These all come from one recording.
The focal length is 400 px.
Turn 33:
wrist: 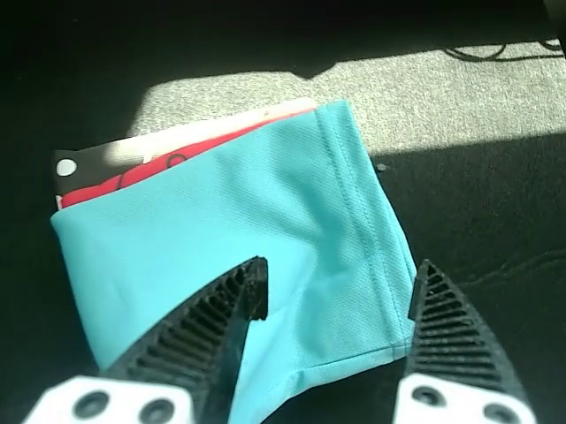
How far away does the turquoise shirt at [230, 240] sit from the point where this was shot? I'd estimate 0.207 m.
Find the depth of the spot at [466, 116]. I'd estimate 0.333 m.
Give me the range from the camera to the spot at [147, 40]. It's 0.288 m away.
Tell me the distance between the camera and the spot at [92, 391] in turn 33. 0.075 m or so.
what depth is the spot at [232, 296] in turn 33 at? About 0.112 m.
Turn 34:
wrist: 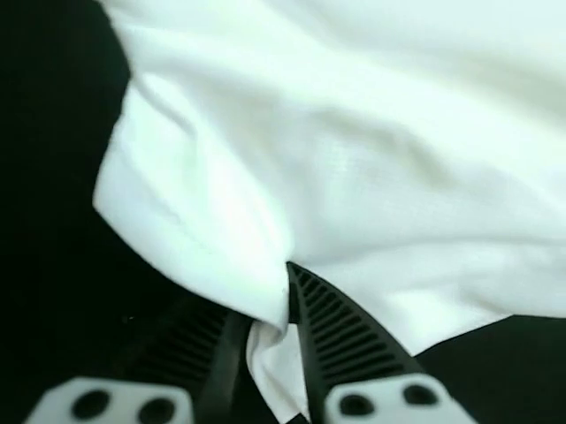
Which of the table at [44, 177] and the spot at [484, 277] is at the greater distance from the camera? The farther one is the spot at [484, 277].
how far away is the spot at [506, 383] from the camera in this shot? It's about 0.144 m away.
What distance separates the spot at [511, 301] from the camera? Close to 0.132 m.
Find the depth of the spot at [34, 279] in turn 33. Estimated at 0.243 m.
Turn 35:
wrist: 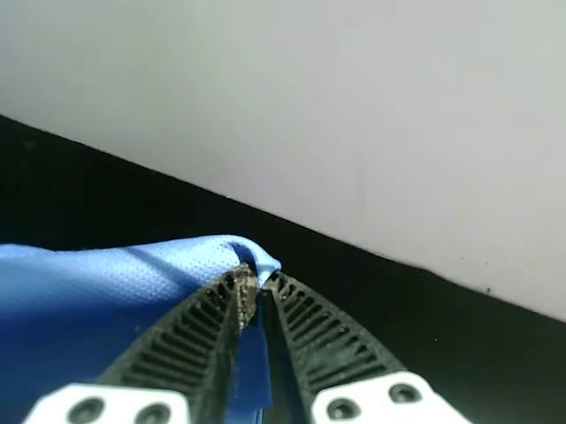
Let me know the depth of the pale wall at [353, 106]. 0.242 m or so.
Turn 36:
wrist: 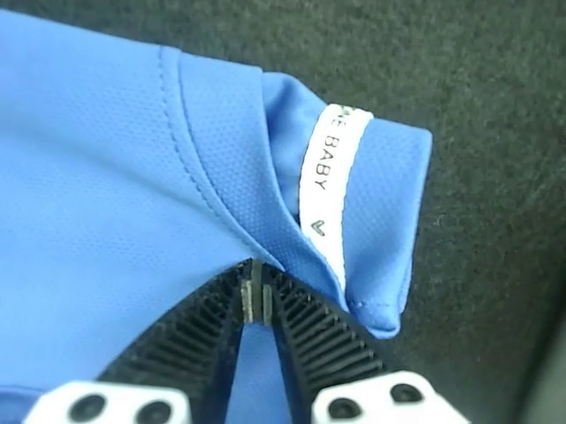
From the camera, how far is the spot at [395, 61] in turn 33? The camera is 0.329 m from the spot at [395, 61] in turn 33.
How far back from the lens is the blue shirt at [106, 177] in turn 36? 0.118 m or so.
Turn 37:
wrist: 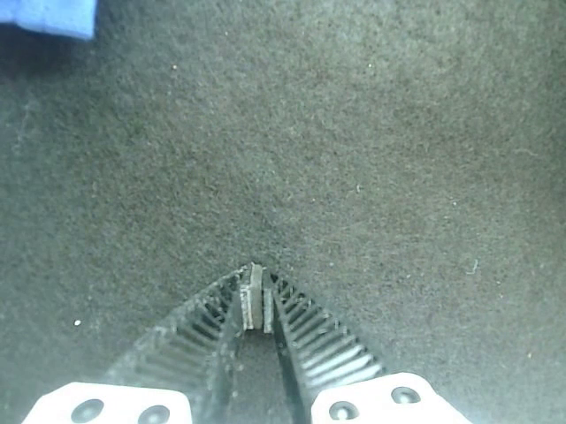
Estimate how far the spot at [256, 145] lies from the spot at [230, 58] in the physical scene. I get 0.027 m.
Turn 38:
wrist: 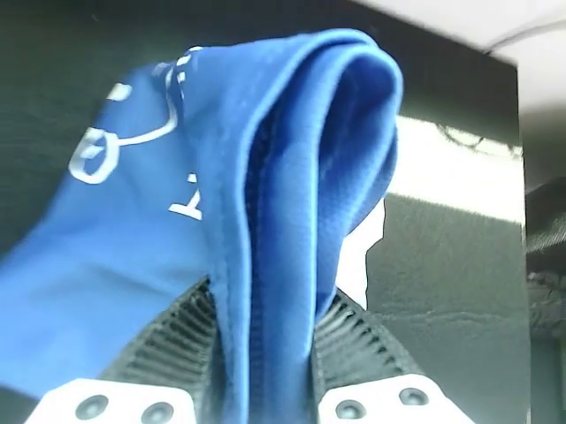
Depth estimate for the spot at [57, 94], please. Maybe 0.278 m.
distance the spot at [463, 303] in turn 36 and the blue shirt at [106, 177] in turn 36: That's roughly 0.121 m.
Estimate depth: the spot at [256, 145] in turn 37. Roughly 0.125 m from the viewpoint.
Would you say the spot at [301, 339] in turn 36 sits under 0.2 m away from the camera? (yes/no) yes
